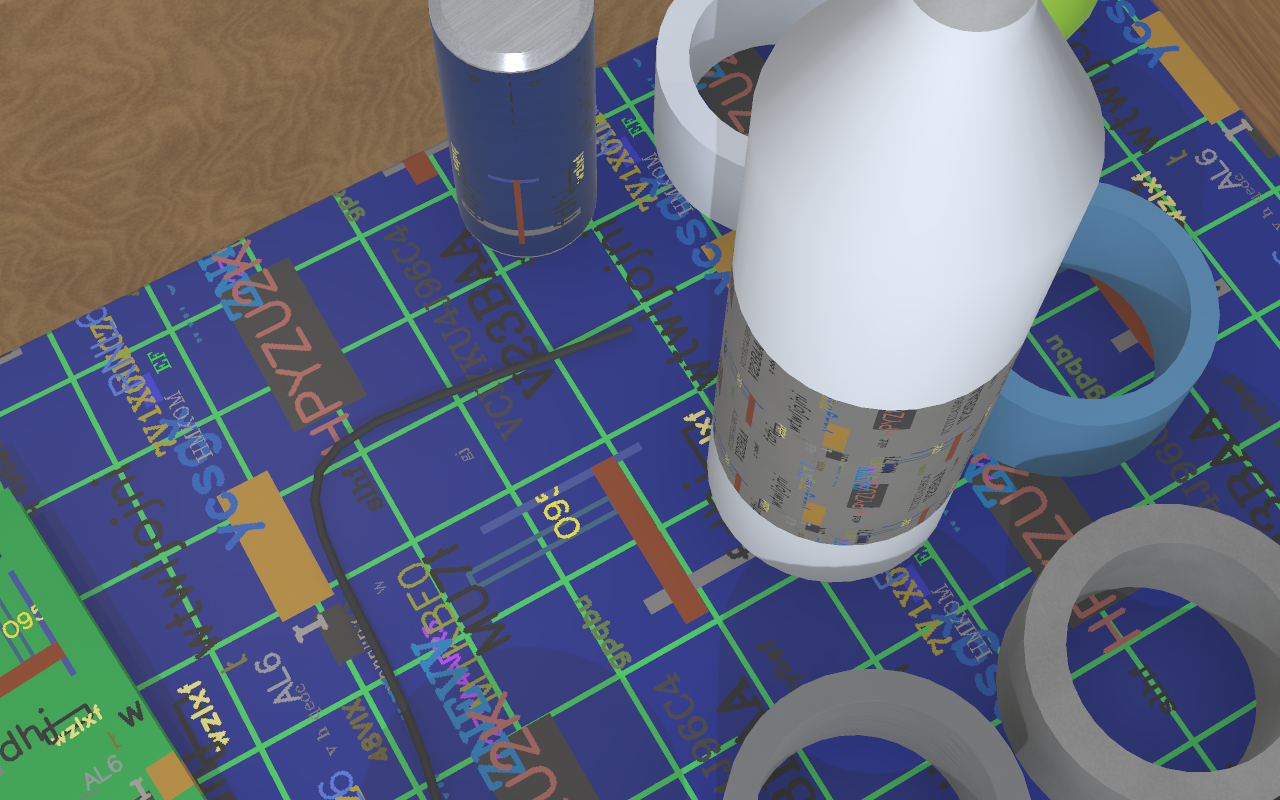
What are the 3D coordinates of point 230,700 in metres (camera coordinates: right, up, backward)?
(-0.140, -0.103, -0.647)

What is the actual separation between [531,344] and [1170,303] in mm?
232

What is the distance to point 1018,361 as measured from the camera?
701 millimetres

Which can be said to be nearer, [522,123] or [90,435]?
[522,123]

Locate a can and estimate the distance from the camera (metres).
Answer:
[520,118], 0.621 metres

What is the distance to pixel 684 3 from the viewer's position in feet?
2.311

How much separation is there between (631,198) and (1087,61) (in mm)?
192

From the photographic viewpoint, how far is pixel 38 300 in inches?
47.90

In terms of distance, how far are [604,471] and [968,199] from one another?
26.9 cm

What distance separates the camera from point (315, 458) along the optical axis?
0.682 m

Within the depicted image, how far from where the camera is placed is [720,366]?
0.601 m

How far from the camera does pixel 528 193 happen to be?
2.187 ft

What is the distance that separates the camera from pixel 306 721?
2.114ft

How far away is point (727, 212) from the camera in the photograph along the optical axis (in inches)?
28.02

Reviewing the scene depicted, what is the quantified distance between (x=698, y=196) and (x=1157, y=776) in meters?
0.269

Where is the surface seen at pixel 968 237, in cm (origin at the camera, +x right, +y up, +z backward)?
(7.7, 3.8, -44.5)

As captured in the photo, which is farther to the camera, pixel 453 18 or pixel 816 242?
pixel 453 18

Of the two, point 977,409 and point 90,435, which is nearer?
point 977,409
